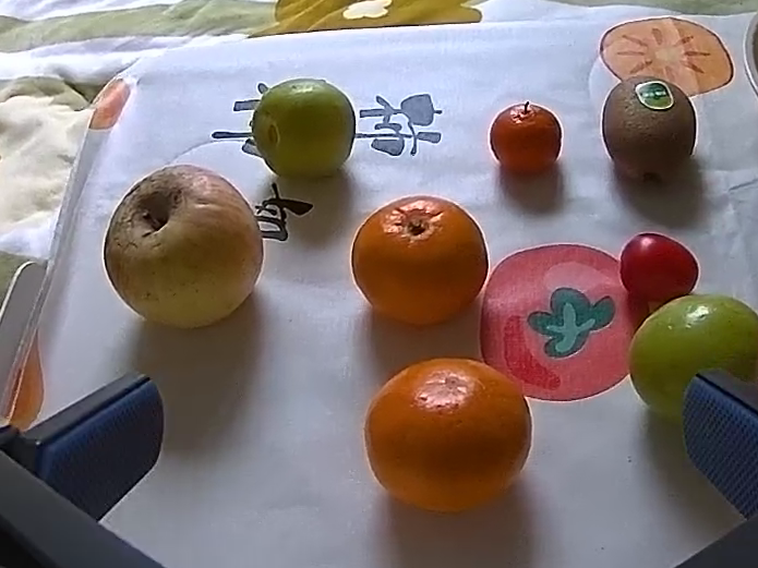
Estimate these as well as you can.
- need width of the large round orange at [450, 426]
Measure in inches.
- I'd say 2.3 inches.
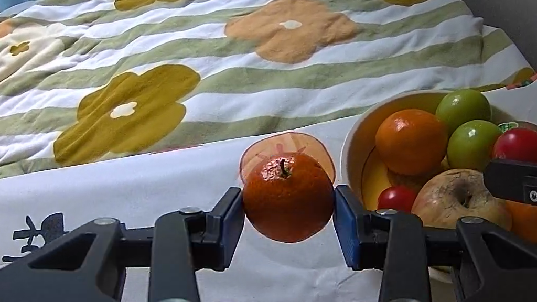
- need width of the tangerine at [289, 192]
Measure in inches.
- I'd say 1.3 inches.
